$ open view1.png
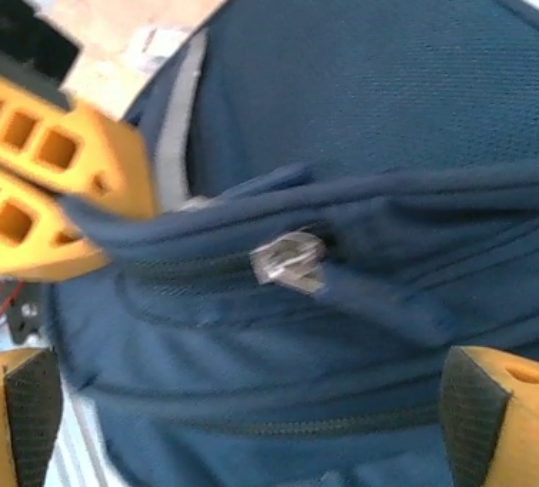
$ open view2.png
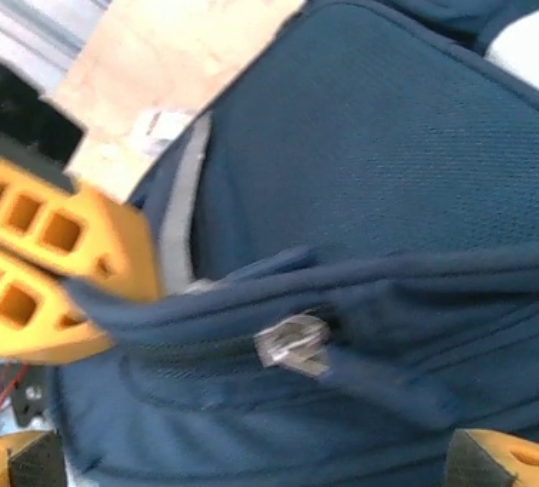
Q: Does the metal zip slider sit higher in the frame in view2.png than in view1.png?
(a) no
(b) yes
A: a
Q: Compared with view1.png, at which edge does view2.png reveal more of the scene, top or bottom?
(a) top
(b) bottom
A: a
